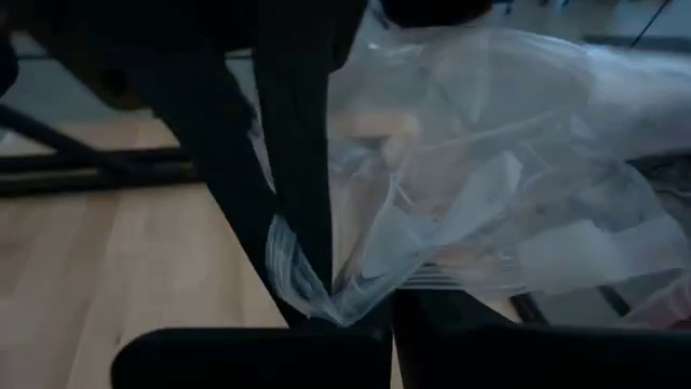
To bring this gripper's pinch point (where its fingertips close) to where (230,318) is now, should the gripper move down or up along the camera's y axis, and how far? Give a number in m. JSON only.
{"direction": "down", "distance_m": 0.125}

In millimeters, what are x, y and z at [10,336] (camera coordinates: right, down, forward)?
(-362, 150, 372)

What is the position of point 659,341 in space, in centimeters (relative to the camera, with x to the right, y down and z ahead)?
(3.1, 1.4, 3.5)

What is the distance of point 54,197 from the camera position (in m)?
0.509

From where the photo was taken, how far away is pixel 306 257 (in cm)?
7.1

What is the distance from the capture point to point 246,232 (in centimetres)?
7.3

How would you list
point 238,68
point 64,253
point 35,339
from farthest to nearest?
point 64,253, point 35,339, point 238,68

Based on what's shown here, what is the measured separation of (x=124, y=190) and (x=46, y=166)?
12.0cm

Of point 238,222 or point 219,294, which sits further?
point 219,294

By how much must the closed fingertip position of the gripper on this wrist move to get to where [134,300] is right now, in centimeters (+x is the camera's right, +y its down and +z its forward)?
(-26.6, 10.6, 30.5)

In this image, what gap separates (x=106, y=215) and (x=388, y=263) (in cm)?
54.3

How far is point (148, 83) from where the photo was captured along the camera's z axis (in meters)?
0.067

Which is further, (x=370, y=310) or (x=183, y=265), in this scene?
(x=183, y=265)

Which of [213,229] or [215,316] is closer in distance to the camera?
[215,316]

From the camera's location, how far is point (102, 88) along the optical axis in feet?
0.257

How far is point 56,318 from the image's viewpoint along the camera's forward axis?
0.390 metres

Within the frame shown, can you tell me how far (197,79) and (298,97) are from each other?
0.019 m

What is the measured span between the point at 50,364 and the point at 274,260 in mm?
439

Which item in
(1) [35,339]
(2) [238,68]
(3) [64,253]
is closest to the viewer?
(2) [238,68]

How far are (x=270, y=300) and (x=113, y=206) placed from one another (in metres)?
0.282

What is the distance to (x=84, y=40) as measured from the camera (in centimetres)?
6.3

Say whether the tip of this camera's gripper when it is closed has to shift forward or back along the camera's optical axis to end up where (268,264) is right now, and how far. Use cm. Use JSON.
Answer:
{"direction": "back", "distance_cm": 3.6}

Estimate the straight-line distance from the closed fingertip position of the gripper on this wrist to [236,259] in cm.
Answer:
40.1

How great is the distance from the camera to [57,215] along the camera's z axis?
0.487 metres

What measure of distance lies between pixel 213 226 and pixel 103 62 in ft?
1.529

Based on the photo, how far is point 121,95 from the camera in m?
0.081

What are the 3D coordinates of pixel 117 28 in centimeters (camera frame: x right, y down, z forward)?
(-4.1, -3.0, 6.1)
